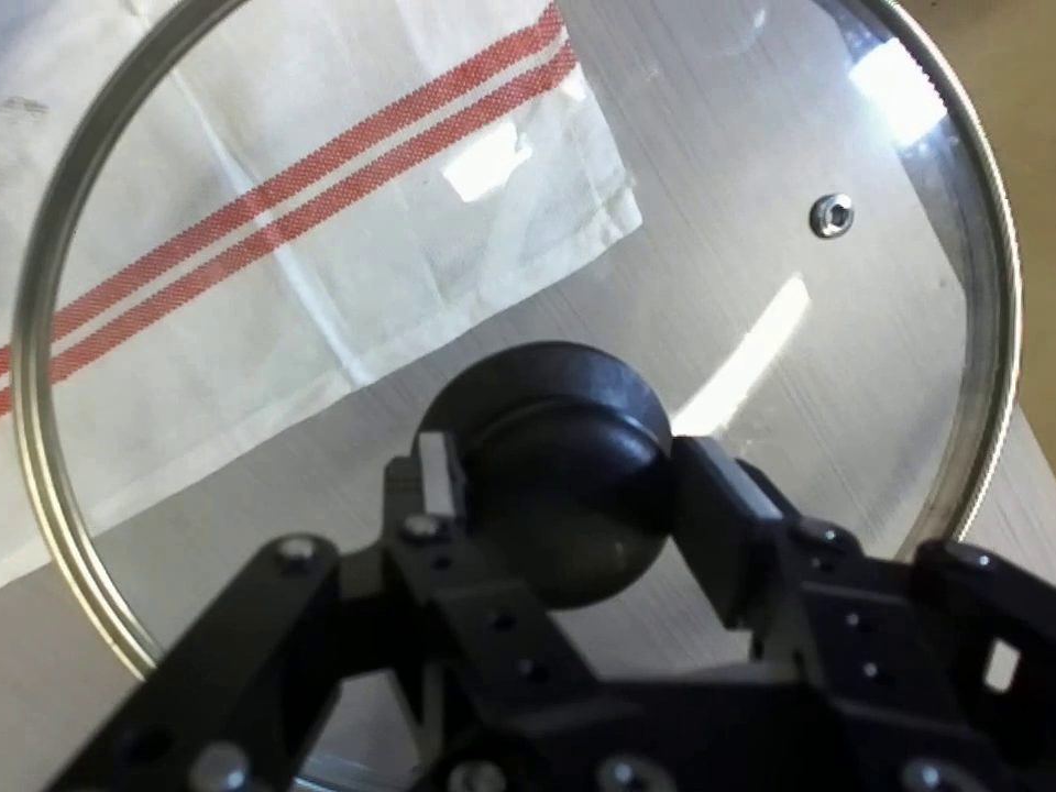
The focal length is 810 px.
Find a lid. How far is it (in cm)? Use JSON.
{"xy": [693, 190], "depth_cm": 32.6}
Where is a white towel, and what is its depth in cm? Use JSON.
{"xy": [365, 155], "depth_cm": 31.4}
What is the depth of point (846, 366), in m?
0.36
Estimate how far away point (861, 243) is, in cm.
33.8
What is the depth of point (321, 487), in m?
0.37
